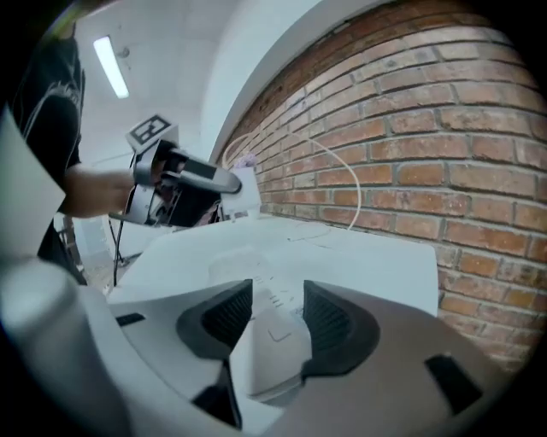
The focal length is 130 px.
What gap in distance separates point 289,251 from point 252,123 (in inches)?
33.93

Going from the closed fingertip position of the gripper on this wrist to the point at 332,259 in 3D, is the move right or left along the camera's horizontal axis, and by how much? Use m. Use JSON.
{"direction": "right", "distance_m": 0.118}

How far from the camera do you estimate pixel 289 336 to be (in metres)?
0.082

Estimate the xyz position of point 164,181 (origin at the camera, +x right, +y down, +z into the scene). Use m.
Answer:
(-0.149, -0.050, 0.139)

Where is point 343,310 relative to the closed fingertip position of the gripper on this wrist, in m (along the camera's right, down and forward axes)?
(0.044, -0.004, -0.051)

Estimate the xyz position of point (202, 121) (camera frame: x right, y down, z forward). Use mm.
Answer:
(-1472, -1966, 2037)

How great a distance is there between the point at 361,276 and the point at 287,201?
471 mm

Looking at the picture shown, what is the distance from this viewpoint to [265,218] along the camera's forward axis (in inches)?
27.06

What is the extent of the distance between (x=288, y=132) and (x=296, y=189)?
10.09 inches

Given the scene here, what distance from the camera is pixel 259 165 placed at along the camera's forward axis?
0.760m

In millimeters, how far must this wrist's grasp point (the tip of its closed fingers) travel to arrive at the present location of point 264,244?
236

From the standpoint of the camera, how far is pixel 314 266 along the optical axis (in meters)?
0.213

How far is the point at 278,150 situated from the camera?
1.906 ft

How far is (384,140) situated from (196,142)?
3.331 meters

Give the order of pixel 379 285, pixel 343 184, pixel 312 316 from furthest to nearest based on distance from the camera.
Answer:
1. pixel 343 184
2. pixel 379 285
3. pixel 312 316

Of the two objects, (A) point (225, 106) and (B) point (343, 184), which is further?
(A) point (225, 106)

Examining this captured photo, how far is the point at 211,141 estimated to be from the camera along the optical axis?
1.279 m

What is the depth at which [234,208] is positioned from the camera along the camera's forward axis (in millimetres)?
171

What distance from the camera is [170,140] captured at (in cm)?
13.8

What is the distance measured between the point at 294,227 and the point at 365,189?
256 millimetres

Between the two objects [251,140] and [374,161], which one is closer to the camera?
[374,161]

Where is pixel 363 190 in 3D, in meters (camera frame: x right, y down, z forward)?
(0.242, -0.075, 0.305)

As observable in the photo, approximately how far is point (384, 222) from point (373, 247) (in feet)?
0.311

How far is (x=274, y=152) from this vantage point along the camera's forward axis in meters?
0.604

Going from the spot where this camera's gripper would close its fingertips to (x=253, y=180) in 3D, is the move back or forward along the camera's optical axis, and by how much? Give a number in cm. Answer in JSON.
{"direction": "forward", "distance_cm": 7.8}

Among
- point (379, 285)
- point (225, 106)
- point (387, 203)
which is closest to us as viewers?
point (379, 285)

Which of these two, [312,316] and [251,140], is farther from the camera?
[251,140]
